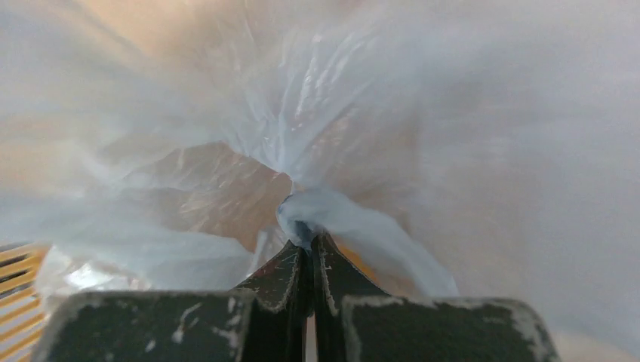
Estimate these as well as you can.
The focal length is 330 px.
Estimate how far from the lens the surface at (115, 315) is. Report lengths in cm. around 3.2 cm
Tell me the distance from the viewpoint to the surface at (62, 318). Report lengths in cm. around 3.2 cm
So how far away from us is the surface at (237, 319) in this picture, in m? around 0.032 m
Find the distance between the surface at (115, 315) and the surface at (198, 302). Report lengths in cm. around 0.8 cm
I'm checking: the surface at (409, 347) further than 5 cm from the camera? no
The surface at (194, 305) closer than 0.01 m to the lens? no
